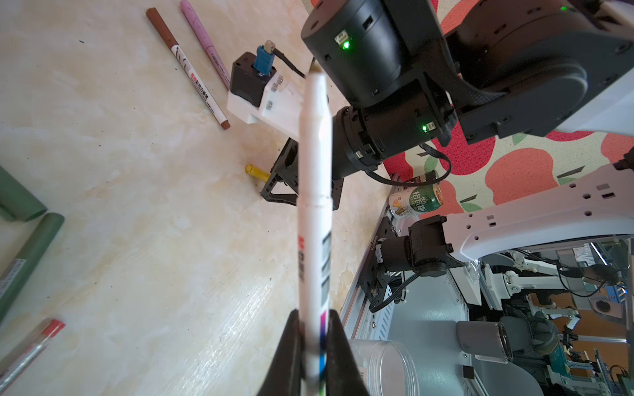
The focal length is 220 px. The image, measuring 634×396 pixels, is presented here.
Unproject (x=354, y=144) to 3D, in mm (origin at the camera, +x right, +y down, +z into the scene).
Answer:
(37, -40, 196)

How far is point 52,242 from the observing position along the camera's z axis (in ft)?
0.506

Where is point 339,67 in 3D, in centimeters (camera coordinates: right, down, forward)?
(1.7, -7.2, 13.6)

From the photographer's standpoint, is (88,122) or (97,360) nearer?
(97,360)

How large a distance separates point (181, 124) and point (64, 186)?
11.1cm

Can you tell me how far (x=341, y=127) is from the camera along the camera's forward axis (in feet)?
0.665

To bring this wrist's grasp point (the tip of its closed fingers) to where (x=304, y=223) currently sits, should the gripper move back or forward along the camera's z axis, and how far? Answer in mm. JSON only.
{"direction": "back", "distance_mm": 32}

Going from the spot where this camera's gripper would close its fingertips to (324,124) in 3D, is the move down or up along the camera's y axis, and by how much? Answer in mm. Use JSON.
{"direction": "up", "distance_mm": 66}

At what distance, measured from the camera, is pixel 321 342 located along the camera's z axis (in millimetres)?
74

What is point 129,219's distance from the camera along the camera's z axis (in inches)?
7.43

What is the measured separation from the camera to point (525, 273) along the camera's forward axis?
1.058m

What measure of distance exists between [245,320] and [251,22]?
426mm

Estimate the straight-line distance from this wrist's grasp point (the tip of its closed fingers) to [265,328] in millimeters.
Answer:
188

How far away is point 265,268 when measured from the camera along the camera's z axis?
0.886ft

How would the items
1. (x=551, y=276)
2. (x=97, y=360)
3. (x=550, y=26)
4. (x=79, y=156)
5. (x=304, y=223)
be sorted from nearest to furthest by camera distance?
(x=304, y=223) < (x=550, y=26) < (x=97, y=360) < (x=79, y=156) < (x=551, y=276)

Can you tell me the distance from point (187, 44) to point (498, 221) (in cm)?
47.3

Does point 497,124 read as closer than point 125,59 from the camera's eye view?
Yes

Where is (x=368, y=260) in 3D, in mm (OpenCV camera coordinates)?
(110, 122, 431)

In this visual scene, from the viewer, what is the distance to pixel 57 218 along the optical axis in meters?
0.155

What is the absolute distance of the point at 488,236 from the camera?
32.1 cm

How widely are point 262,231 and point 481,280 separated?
1225mm

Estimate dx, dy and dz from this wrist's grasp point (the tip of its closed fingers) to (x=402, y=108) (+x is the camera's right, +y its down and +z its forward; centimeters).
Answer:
(6.8, -11.0, 7.2)

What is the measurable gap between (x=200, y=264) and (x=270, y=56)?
0.194 meters

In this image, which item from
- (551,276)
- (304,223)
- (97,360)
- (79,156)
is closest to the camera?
(304,223)

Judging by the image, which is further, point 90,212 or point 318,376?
point 90,212

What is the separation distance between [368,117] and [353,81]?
46 millimetres

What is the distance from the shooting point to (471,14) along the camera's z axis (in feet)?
0.521
